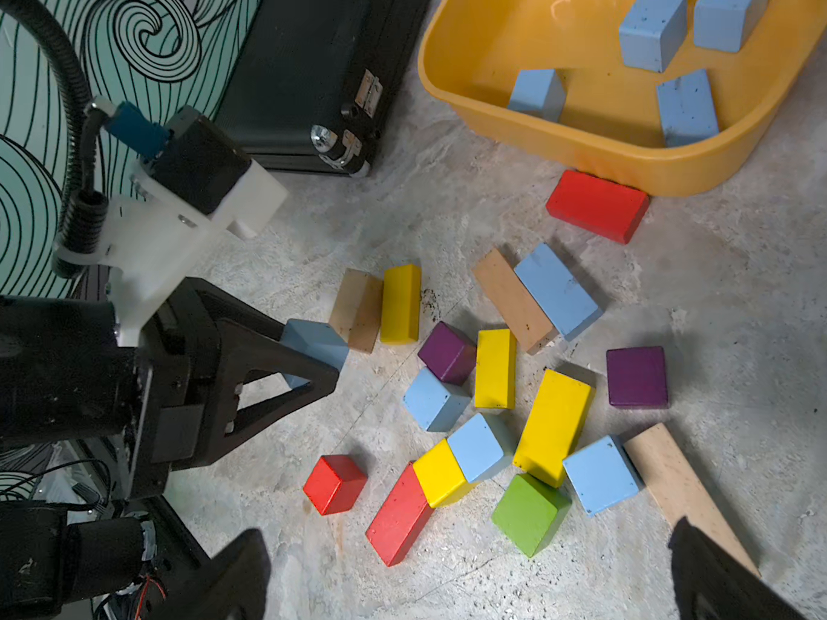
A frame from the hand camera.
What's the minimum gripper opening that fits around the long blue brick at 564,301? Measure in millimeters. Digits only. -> 27
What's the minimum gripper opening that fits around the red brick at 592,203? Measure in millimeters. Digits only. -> 33
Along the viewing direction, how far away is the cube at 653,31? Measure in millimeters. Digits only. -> 259
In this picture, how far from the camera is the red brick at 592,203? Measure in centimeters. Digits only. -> 27
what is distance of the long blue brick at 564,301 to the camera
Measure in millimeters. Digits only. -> 264
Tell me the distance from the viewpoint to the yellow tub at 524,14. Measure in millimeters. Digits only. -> 352
